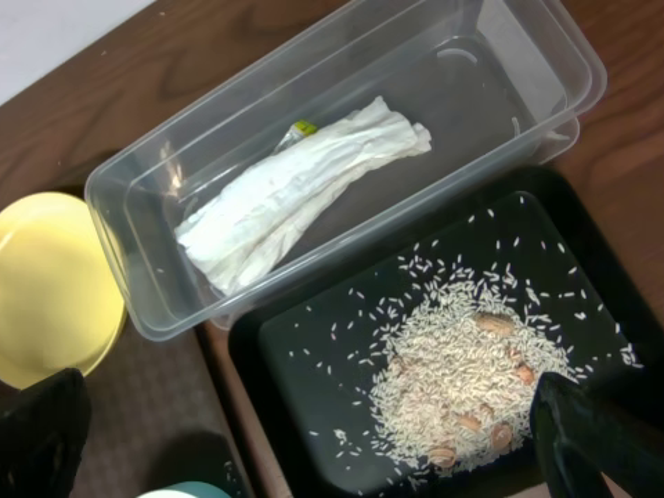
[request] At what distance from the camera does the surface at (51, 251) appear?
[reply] 16.7 inches.
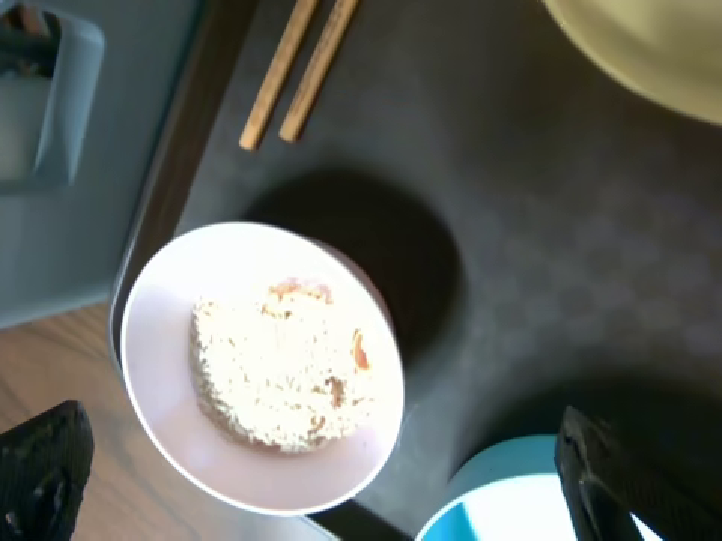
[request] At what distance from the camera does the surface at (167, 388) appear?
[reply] 8.5 inches.
